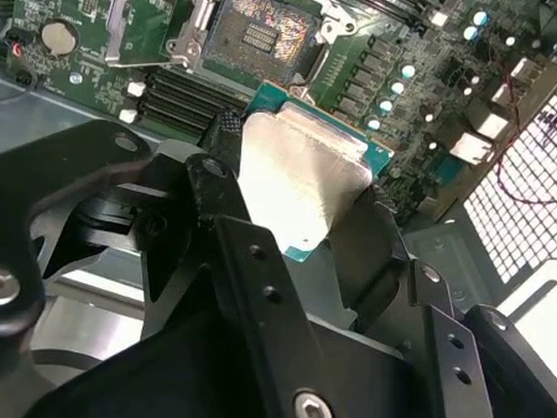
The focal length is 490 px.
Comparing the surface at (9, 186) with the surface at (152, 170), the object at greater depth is the surface at (152, 170).
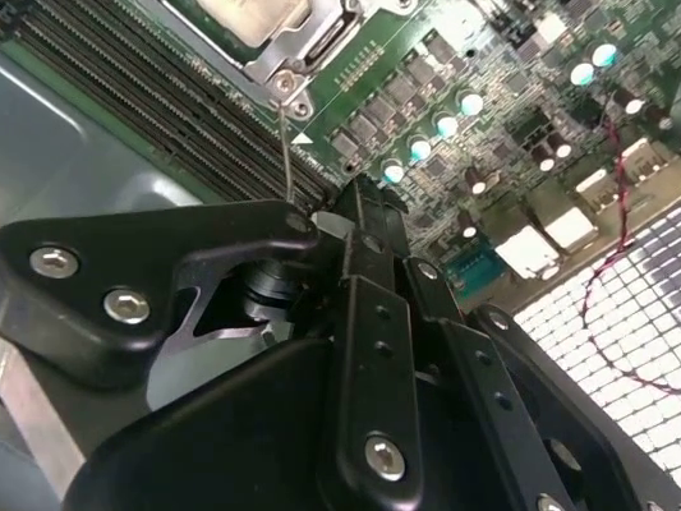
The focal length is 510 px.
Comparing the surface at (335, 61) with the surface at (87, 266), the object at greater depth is the surface at (335, 61).
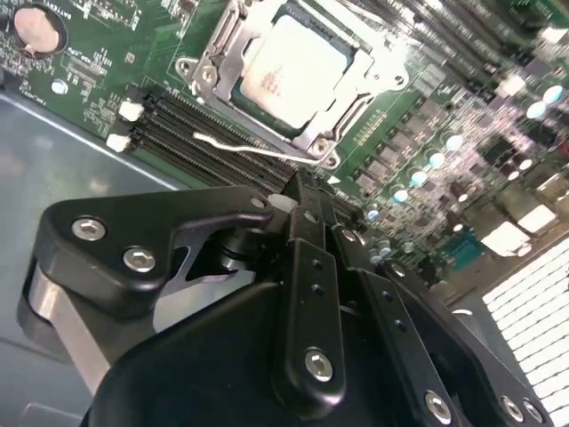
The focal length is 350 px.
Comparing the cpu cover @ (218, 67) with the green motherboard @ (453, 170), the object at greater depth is the green motherboard.
